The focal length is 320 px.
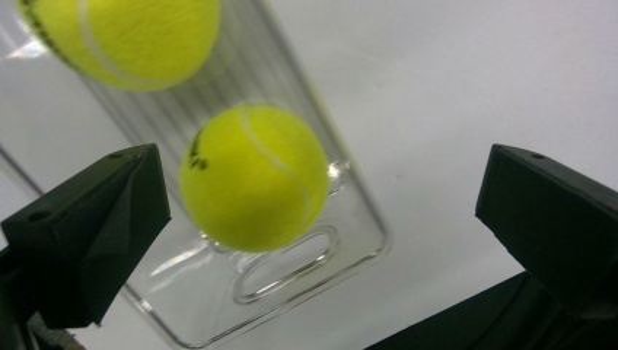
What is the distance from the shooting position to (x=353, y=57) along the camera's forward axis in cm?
16.9

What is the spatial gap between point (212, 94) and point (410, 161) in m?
0.120

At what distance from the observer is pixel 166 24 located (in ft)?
0.344

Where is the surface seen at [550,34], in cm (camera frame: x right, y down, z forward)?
(13.7, -7.9, 17.6)

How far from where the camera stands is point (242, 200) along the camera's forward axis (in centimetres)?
11.5

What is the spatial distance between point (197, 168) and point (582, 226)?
11.0 centimetres

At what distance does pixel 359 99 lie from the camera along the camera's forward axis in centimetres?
17.6

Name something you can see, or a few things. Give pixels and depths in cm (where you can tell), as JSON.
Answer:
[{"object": "fuzzy yellow tennis ball", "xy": [255, 178], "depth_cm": 11.4}, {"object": "clear plastic rectangular tray", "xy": [350, 219]}]

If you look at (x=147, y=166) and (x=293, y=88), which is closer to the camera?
(x=147, y=166)

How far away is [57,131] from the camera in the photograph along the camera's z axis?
16.6 centimetres

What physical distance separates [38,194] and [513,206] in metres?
0.225

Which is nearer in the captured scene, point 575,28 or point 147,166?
point 147,166

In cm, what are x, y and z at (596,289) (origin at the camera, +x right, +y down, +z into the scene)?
(5.5, 2.2, 6.0)

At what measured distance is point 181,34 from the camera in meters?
0.109

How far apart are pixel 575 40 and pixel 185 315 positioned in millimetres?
289

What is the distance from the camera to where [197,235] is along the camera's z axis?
0.626 feet

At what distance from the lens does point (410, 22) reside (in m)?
0.167

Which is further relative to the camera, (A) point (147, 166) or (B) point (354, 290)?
(B) point (354, 290)
